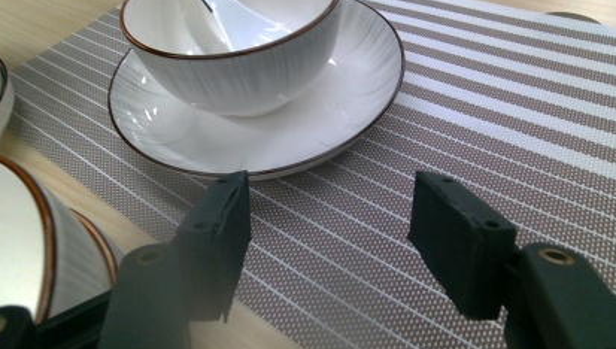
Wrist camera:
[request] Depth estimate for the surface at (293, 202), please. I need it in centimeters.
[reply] 17.6 centimeters
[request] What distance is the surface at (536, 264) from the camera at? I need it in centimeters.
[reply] 6.1 centimeters
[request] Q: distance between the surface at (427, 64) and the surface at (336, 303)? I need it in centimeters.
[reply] 17.8 centimeters
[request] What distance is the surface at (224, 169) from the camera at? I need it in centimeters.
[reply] 17.4 centimeters
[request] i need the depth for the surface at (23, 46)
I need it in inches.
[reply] 11.6 inches
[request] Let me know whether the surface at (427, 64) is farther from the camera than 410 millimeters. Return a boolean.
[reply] false
